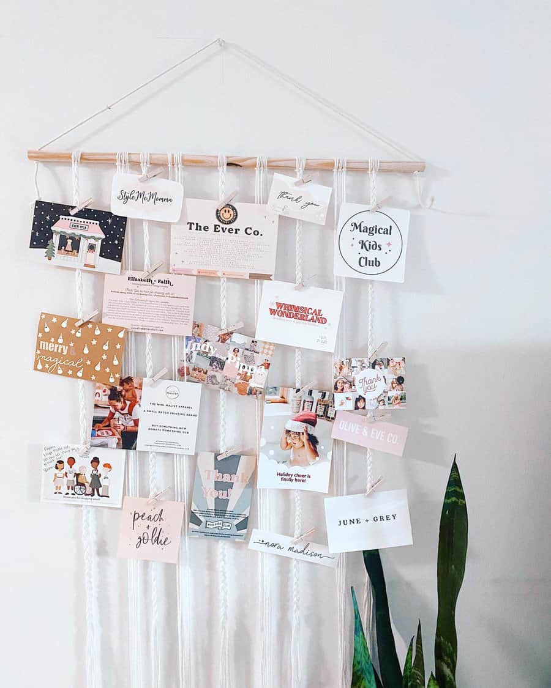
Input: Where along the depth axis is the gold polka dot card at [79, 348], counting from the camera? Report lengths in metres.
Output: 1.171 metres
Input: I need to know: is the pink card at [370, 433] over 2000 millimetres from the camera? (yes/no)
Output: No
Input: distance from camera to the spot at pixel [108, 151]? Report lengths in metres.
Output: 1.174 metres
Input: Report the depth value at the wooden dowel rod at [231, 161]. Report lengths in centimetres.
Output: 115.5 centimetres
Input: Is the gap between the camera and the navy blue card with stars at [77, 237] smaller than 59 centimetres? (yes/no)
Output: No
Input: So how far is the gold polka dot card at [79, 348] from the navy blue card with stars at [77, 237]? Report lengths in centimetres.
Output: 14.8 centimetres
